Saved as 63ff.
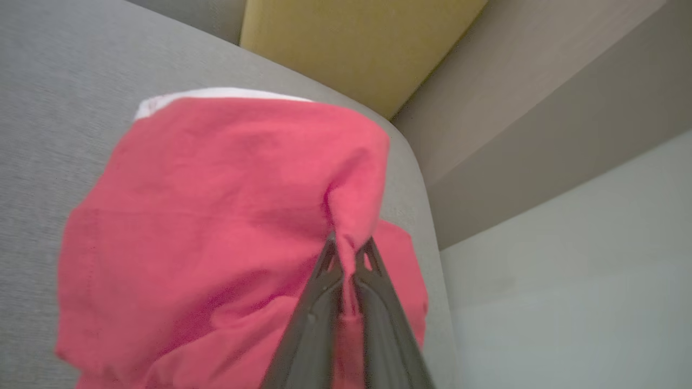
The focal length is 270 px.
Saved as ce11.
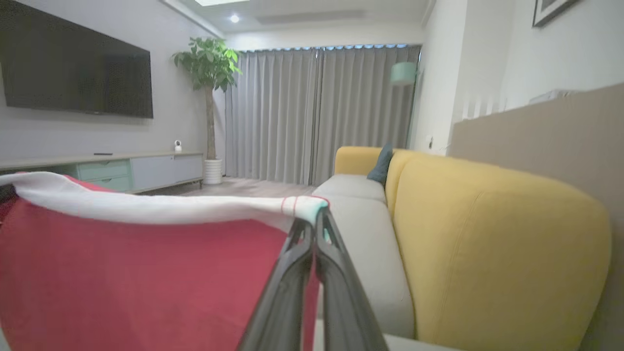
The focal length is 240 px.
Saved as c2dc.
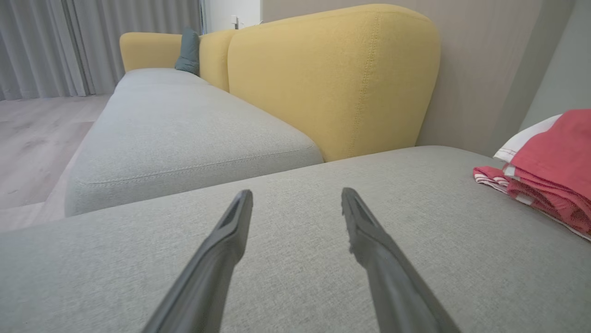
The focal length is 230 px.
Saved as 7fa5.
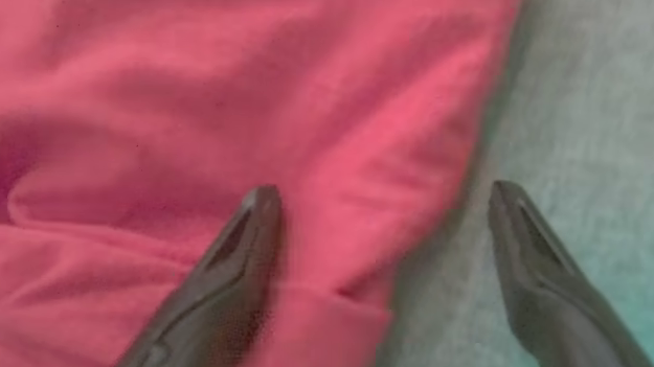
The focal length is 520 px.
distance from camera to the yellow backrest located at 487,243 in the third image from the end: 456 millimeters
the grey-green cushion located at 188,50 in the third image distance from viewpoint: 1955 millimeters
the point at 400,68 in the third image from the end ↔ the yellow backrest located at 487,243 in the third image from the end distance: 3003 millimeters
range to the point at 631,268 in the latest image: 85 millimeters
